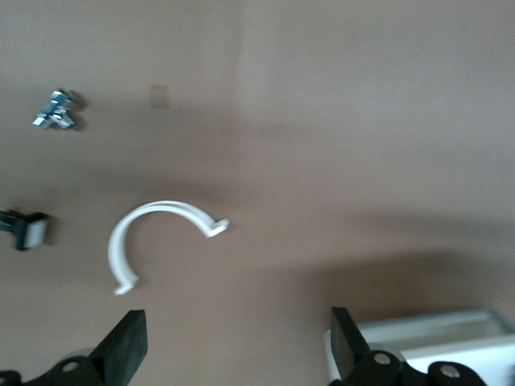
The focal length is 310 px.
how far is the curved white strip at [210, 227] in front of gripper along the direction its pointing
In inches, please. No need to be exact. 11 inches.
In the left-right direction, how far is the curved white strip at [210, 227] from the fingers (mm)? 61 millimetres left.
